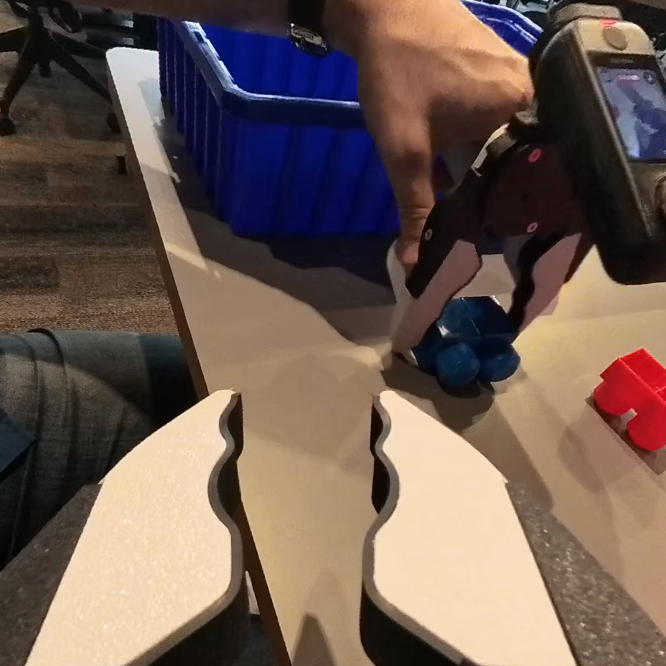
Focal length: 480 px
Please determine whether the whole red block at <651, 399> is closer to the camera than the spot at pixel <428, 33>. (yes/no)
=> No.
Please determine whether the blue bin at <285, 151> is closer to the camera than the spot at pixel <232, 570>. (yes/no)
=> No.
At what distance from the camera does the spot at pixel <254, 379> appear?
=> 28.9 cm.
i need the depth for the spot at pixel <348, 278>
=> 38.6 cm.
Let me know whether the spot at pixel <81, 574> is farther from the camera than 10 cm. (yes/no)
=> No.
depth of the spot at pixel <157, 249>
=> 37.3 cm.
